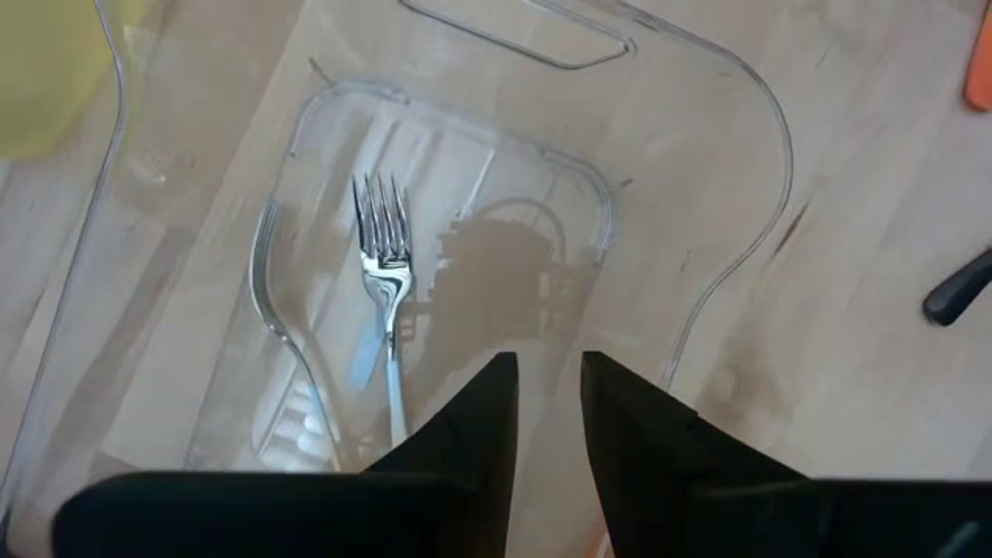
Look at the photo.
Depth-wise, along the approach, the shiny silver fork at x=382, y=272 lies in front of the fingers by 113 mm.
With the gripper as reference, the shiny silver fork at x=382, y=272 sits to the left.
